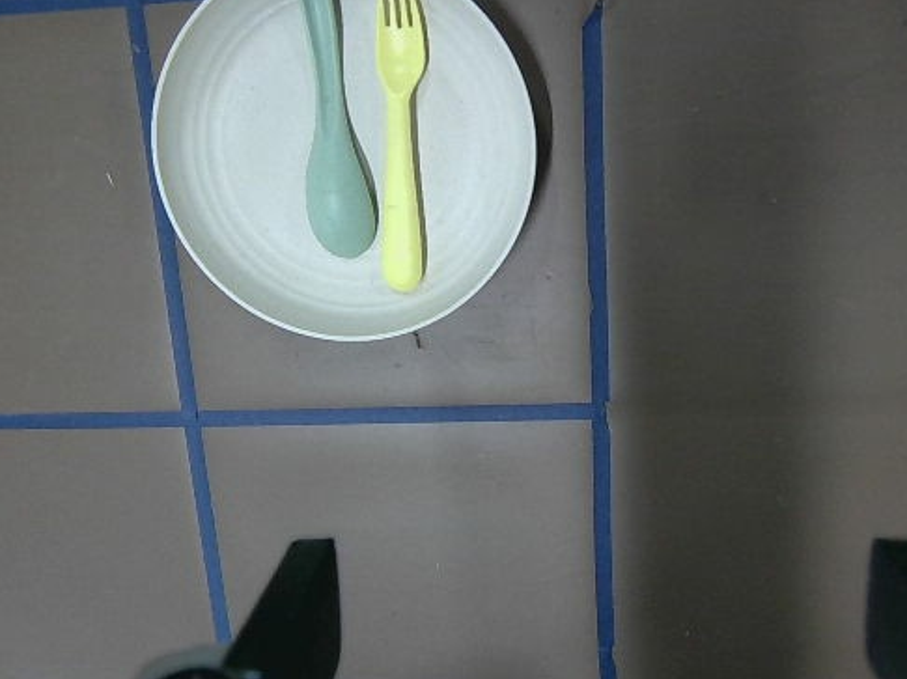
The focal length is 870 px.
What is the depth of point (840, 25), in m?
0.44
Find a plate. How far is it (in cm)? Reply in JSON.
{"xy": [236, 94], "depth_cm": 46.9}
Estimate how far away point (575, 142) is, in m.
0.46
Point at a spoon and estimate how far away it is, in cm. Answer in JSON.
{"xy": [340, 196], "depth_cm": 46.8}
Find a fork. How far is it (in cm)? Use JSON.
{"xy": [402, 56], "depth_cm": 45.3}
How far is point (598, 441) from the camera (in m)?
0.50
